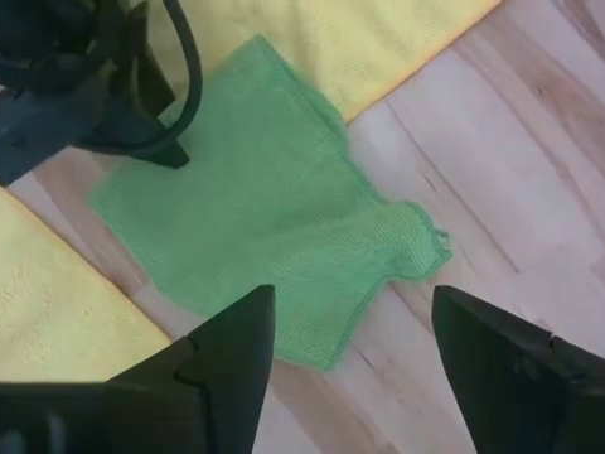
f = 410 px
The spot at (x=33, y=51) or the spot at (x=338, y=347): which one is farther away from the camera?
The spot at (x=338, y=347)

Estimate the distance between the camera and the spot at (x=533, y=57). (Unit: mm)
261 millimeters

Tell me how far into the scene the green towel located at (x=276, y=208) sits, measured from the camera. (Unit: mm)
273 millimeters

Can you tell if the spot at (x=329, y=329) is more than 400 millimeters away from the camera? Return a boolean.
False

